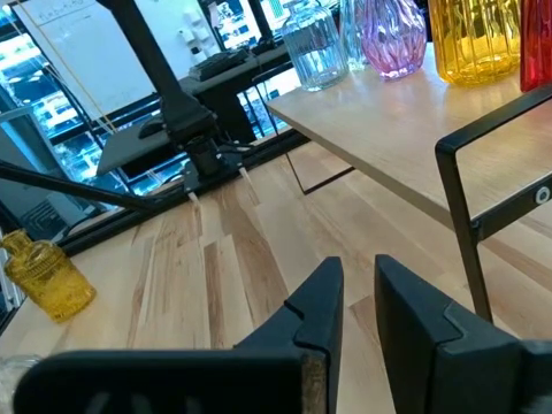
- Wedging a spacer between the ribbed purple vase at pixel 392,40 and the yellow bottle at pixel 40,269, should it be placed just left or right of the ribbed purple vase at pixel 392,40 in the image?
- Left
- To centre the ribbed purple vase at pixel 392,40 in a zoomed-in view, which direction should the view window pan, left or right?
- Right
